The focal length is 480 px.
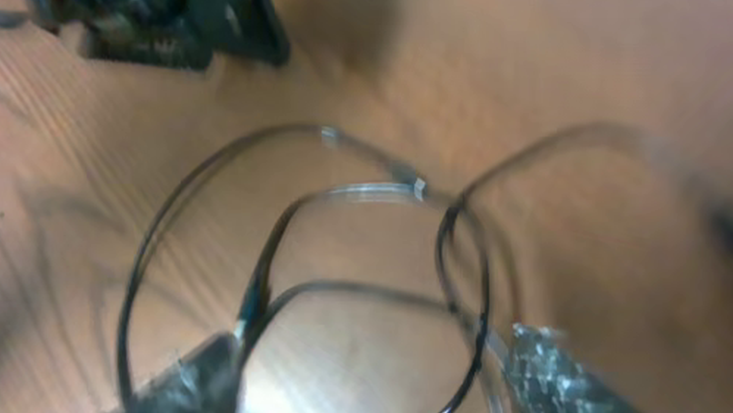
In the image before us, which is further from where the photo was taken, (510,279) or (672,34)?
(672,34)

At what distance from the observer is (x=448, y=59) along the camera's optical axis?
0.351m

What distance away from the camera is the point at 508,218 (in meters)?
0.300

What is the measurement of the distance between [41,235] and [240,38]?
0.238 metres

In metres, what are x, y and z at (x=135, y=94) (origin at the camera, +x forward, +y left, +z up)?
(0.390, 0.189, 0.092)

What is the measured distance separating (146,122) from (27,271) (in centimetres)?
14.0

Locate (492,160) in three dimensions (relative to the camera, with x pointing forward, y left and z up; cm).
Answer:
(31.6, -8.4, 3.0)

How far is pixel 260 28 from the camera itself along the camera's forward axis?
0.863 ft

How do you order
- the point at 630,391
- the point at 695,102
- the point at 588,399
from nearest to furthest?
the point at 588,399, the point at 630,391, the point at 695,102

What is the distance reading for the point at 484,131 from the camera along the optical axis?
0.325m

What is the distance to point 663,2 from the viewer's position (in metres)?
0.339

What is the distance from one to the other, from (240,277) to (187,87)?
0.556 feet

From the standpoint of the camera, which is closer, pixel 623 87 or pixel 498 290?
pixel 498 290

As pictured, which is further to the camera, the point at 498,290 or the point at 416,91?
the point at 416,91

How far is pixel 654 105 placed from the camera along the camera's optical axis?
0.311 metres

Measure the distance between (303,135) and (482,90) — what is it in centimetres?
13.2

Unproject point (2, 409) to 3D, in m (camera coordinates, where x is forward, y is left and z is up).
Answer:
(0.310, 0.241, -0.134)

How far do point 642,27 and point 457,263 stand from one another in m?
0.216

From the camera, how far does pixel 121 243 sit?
341 mm

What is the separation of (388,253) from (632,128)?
0.177 metres

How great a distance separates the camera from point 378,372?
279mm

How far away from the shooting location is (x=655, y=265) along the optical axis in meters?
0.275

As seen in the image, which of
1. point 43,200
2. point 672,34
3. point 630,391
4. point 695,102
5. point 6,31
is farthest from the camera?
point 6,31
